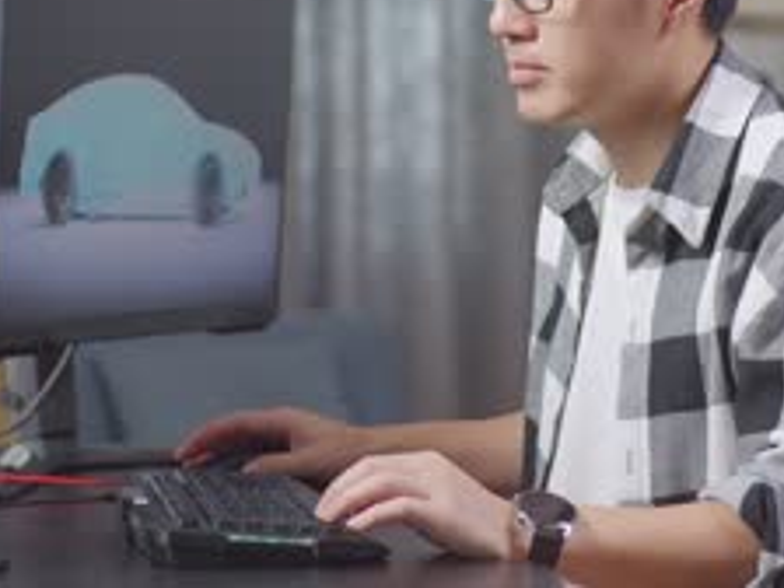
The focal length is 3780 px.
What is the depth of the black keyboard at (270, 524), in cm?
217.8
